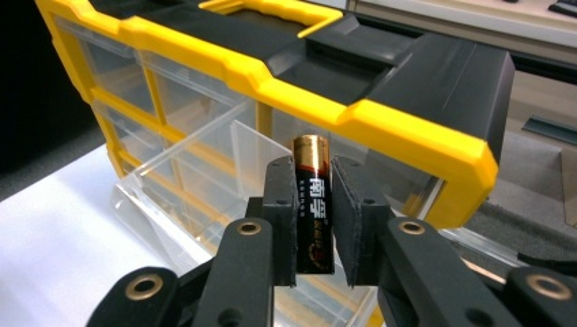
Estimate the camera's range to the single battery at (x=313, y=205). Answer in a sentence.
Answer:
The distance between the lens and the single battery at (x=313, y=205) is 93 mm.
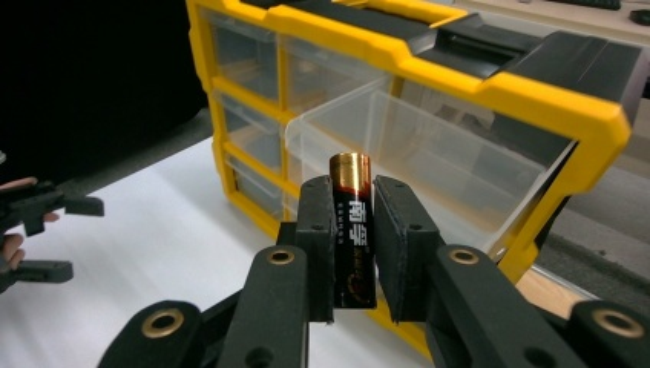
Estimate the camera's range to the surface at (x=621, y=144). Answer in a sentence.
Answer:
The distance between the lens and the surface at (x=621, y=144) is 164 mm.
